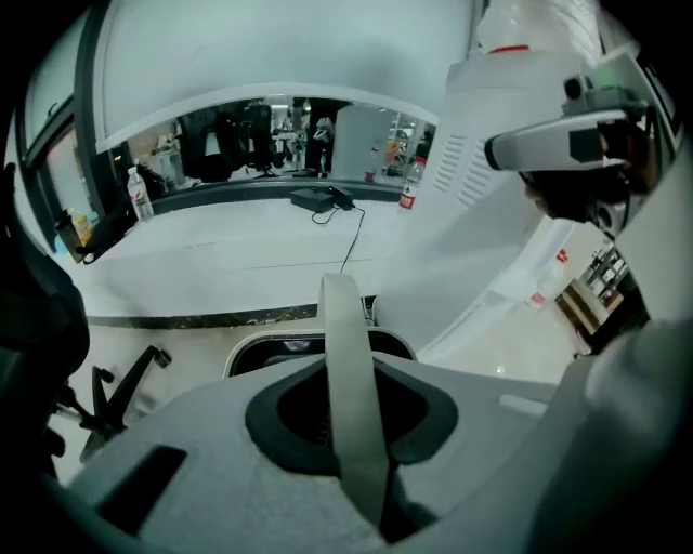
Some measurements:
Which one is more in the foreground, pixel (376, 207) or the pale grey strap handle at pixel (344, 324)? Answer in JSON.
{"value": "pale grey strap handle at pixel (344, 324)"}
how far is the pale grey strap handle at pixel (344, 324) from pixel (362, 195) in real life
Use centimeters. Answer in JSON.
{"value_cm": 66}
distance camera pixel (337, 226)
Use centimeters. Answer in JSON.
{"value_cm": 44}
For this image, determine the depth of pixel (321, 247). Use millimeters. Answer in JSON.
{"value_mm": 438}
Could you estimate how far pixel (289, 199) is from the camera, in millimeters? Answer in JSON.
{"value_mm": 555}
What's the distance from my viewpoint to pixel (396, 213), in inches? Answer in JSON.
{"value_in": 23}
